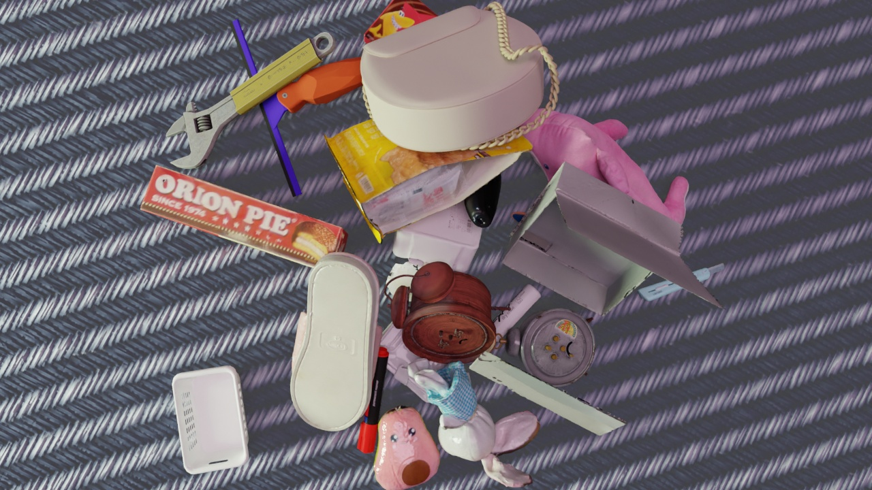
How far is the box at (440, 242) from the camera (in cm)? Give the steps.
Opposite edges: (389, 272), (481, 233)
Physical size ~ 13.3 cm
Apparent size = sqrt((481 - 389)**2 + (272 - 233)**2) = 100 px
Focal length ~ 630 px
Distance = focal length * physical size / apparent size = 630 * 13.3 / 100 = 83.8 cm
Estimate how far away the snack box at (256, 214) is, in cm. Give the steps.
Opposite edges: (147, 184), (342, 250)
Physical size ~ 26.1 cm
Apparent size = sqrt((342 - 147)**2 + (250 - 184)**2) = 206 px
Distance = focal length * physical size / apparent size = 630 * 26.1 / 206 = 79.8 cm
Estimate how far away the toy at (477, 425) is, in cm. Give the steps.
Opposite edges: (409, 364), (530, 482)
Physical size ~ 21.8 cm
Apparent size = sqrt((530 - 409)**2 + (482 - 364)**2) = 169 px
Distance = focal length * physical size / apparent size = 630 * 21.8 / 169 = 81.3 cm
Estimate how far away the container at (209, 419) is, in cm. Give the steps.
Opposite edges: (202, 369), (217, 470)
Physical size ~ 13.4 cm
Apparent size = sqrt((217 - 202)**2 + (470 - 369)**2) = 102 px
Distance = focal length * physical size / apparent size = 630 * 13.4 / 102 = 82.8 cm
